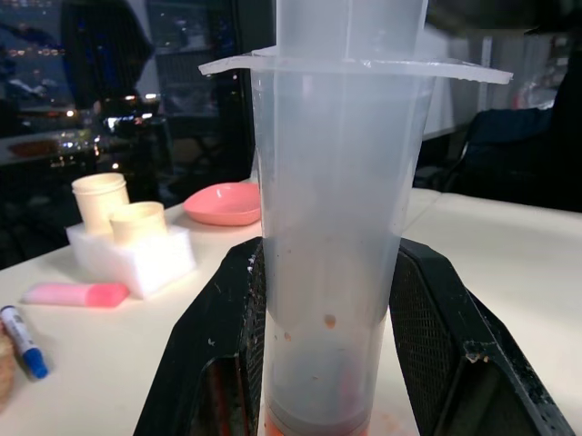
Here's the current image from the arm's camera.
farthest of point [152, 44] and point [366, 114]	point [152, 44]
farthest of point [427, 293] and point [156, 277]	point [156, 277]
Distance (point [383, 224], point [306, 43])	0.040 m
